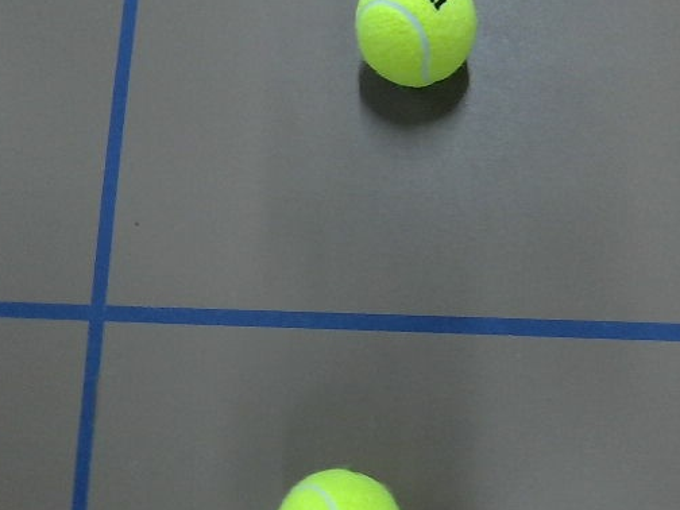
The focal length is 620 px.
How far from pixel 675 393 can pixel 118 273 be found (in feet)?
1.119

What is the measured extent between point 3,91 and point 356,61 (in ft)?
0.797

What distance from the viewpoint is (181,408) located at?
0.383 meters

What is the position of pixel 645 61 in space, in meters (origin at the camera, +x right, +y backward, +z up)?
(0.185, -0.370, 0.117)

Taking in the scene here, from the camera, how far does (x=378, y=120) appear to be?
39.1cm

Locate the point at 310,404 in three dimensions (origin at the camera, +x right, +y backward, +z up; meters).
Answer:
(-0.017, -0.371, -0.089)

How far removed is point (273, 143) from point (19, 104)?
0.590ft

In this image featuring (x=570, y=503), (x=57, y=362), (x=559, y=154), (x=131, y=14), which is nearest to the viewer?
(x=570, y=503)

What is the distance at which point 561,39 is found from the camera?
1.247 feet

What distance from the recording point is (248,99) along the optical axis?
407 millimetres

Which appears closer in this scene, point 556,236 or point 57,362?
point 556,236

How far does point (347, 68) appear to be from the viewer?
15.72 inches

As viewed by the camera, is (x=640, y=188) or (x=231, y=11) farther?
(x=231, y=11)

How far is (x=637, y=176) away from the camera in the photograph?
1.183ft

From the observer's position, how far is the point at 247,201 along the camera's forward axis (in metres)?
0.396

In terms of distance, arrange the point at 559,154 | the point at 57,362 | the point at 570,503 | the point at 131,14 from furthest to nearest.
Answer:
the point at 131,14
the point at 57,362
the point at 559,154
the point at 570,503

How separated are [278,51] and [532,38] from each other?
0.161 meters

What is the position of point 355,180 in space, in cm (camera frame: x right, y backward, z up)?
(1.0, -38.7, 4.7)

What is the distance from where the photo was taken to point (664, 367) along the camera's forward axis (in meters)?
0.343

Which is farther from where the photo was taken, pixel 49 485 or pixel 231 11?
pixel 231 11

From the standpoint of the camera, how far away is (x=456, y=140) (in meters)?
0.381

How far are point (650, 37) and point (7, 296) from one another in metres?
0.436

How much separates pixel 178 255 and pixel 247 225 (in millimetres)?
48
